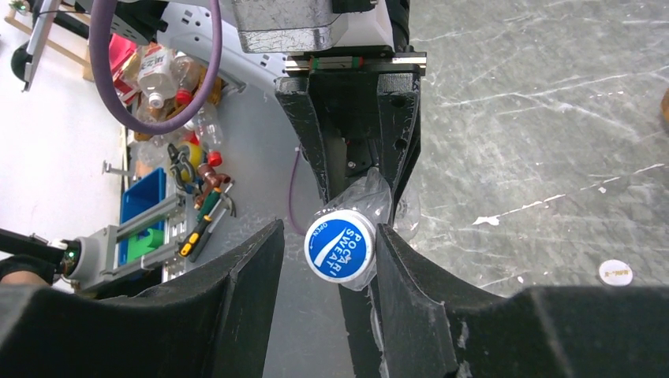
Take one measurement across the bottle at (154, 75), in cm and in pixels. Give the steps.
True size ≈ 8.0 cm
Edges: (138, 75), (173, 75)
Size in the image = 173 - 138 = 35 px
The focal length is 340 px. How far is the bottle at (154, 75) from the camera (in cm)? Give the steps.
Depth = focal length · true size / size in the image = 340 · 8.0 / 35 = 77.7 cm
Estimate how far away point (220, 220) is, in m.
0.739
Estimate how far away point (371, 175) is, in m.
0.222
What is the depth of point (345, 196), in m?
0.213
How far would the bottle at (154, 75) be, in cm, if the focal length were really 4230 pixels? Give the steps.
Depth = focal length · true size / size in the image = 4230 · 8.0 / 35 = 966.9 cm
